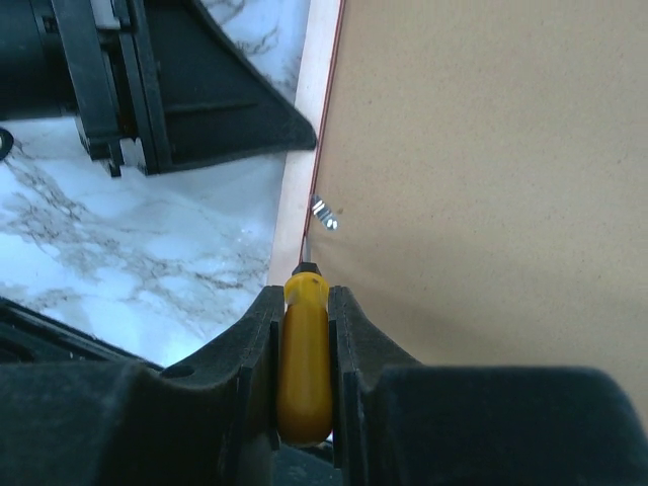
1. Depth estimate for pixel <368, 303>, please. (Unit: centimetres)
~22.8 centimetres.
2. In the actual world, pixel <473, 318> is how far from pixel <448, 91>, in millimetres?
~124 millimetres.
